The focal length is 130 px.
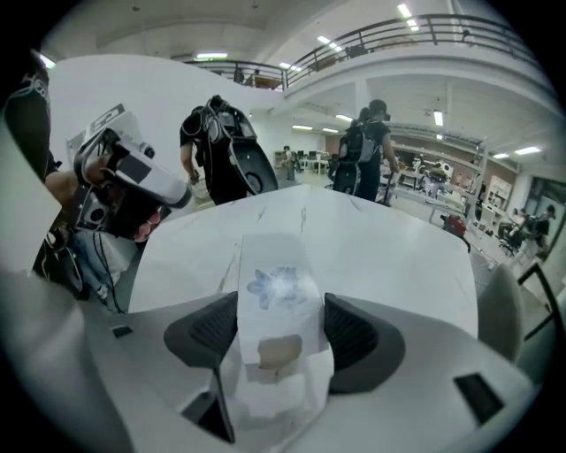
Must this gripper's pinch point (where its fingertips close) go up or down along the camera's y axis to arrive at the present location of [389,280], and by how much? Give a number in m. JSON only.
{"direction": "down", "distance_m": 0.025}

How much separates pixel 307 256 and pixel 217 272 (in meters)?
0.15

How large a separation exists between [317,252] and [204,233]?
0.27 meters

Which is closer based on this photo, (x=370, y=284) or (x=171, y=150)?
(x=370, y=284)

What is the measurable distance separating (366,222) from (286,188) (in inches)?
15.74

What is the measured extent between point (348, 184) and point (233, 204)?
106.2 centimetres

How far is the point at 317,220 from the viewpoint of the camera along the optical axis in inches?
13.11

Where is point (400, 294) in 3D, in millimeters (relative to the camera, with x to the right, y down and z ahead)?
(167, 92, 142)

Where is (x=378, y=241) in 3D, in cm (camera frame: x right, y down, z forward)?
(20.3, 2.4, 24.9)

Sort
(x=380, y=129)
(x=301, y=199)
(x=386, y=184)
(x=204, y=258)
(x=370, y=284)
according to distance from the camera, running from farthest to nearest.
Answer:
(x=386, y=184)
(x=380, y=129)
(x=301, y=199)
(x=204, y=258)
(x=370, y=284)

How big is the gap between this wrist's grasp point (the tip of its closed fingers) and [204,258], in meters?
0.19

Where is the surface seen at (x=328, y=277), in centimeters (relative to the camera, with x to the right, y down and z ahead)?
(6.8, 7.0, 18.5)

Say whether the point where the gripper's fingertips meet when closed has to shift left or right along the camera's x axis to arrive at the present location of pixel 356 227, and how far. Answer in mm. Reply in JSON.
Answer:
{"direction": "right", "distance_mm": 185}

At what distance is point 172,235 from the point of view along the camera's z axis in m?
0.31

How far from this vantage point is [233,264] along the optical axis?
21.5 centimetres

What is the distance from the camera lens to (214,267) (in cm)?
21.1

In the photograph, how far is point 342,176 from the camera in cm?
115.4

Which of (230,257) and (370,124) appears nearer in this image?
(230,257)

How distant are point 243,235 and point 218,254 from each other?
6.9cm

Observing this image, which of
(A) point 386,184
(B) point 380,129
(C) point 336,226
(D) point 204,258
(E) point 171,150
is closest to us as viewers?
(D) point 204,258

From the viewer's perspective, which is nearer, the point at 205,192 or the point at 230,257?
the point at 230,257

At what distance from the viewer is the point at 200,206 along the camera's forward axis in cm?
155.6

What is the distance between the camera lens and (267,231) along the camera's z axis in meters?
0.30

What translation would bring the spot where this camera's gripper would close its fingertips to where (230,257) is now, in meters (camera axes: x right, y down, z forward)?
(-0.087, -0.002, 0.124)

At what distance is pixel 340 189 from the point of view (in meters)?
1.19

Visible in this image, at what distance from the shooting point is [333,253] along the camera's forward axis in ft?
0.75

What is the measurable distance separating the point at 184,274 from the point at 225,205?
0.32 meters
